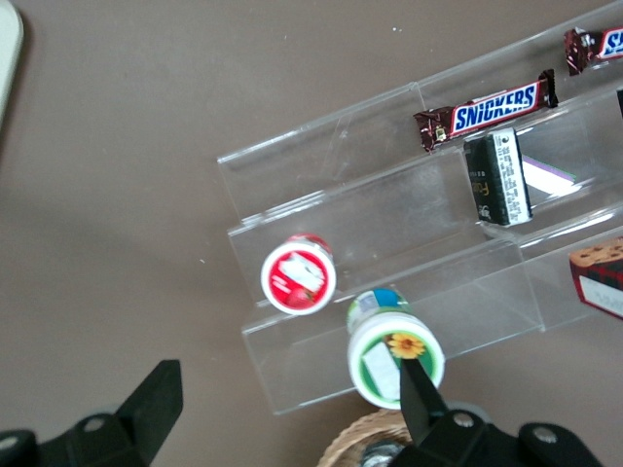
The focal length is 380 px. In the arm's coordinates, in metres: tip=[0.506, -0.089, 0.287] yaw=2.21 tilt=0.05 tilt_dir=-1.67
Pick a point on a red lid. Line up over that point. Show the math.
Red lid: at (298, 274)
Spot straight below the gripper: (310, 290)
Error right in the image ~ -0.009 m
Error up in the image ~ 0.012 m
Image right, in the arm's axes = (cos(yaw), sin(yaw)) = (cos(2.21), sin(2.21)) = (-0.597, 0.803)
Image up, in the arm's axes = (-sin(yaw), cos(yaw)) = (-0.803, -0.597)
Move = error right * image right + error up * image up = -0.009 * (-0.597, 0.803) + 0.012 * (-0.803, -0.597) = (-0.004, -0.014) m
Goal = tip + move = (0.506, -0.089) + (-0.004, -0.014) = (0.502, -0.103) m
Distance to move = sqrt((-0.004)**2 + (-0.014)**2) = 0.015 m
Lined up to begin with (within 0.02 m)? 0.015 < 0.02, so yes
